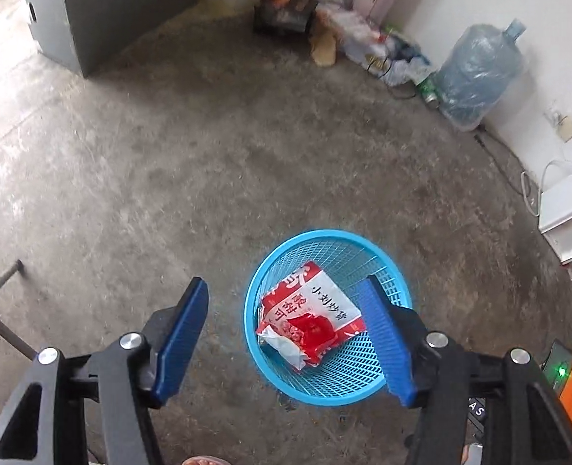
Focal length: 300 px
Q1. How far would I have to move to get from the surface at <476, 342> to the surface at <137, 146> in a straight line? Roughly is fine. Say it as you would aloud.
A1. forty-one inches

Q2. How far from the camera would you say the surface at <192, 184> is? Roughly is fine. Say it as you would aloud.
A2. twenty-six inches

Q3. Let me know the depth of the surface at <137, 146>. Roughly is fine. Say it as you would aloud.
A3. twenty-six inches

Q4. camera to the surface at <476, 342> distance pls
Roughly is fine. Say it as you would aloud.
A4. twenty-seven inches

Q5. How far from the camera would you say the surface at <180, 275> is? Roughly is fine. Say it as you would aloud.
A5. twenty-three inches

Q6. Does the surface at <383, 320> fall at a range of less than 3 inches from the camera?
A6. no

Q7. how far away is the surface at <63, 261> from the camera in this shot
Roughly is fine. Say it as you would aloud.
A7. twenty inches

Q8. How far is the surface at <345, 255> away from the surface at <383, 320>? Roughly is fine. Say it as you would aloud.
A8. sixteen inches

